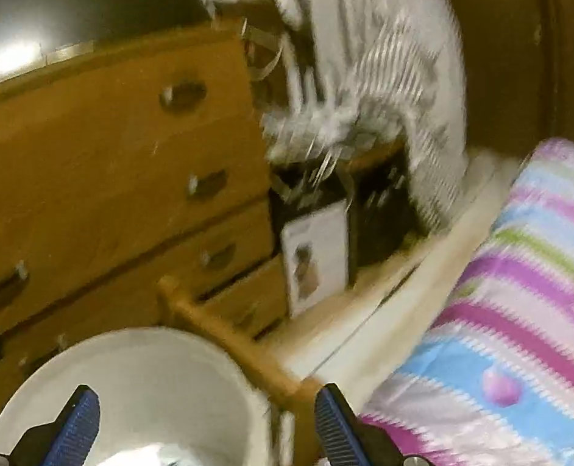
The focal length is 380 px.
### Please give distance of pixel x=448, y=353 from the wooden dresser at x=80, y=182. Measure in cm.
59.0 cm

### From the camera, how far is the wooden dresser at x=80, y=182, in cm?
55.9 cm

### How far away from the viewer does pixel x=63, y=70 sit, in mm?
487 mm

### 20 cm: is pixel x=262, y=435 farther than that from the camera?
yep

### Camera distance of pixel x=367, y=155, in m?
1.081 m

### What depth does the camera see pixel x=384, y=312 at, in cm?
110.8 cm

